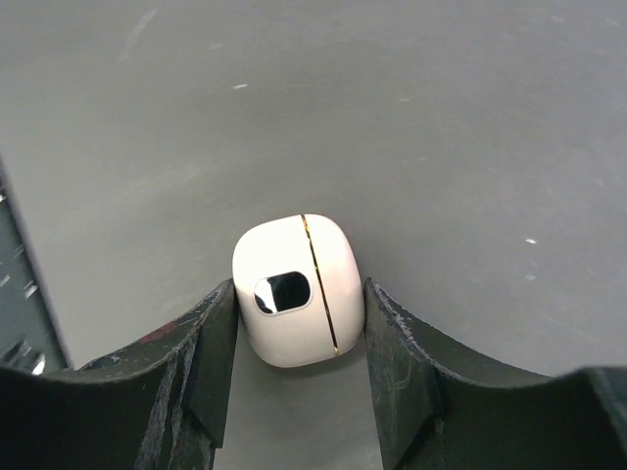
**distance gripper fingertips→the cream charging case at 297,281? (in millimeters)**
About 21 mm.

